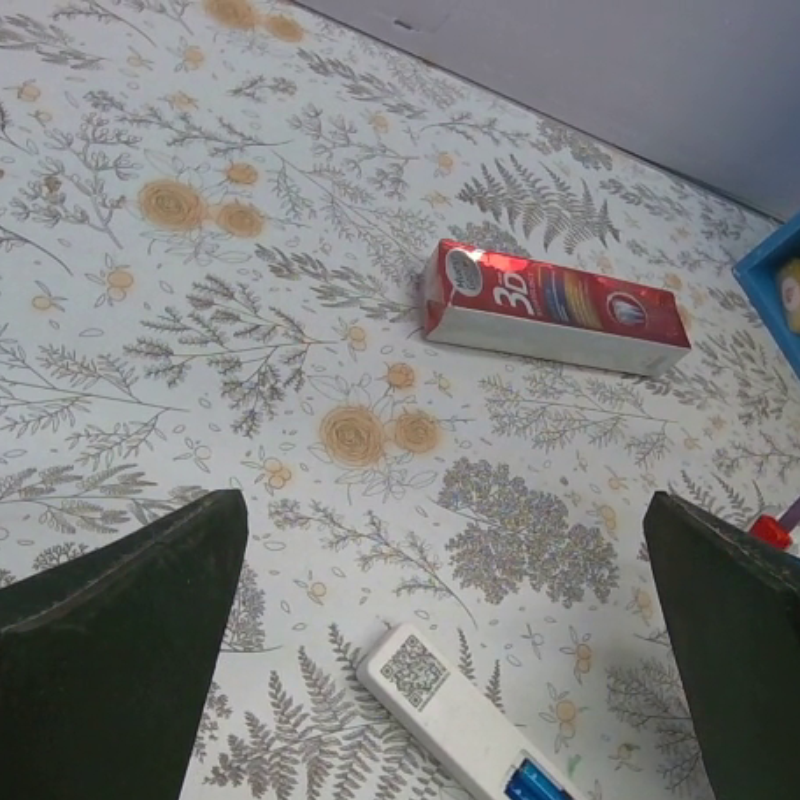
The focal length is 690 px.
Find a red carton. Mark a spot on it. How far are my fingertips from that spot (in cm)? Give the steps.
Where the fingertips would meet: at (446, 510), depth ≈ 14.9 cm
Red carton: at (495, 302), depth ≈ 44.9 cm
Ahead = object depth - fingertip depth = 44.9 - 14.9 = 30.0 cm
Right of the fingertips ≈ 2.9 cm
Down from the fingertips ≈ -9.9 cm
Distance = √(ahead² + right² + down²) = √(30.0² + 2.9² + (-9.9)²) = 31.7 cm
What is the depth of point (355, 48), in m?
0.559
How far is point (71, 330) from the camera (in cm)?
36.2
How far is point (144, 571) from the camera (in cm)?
10.2
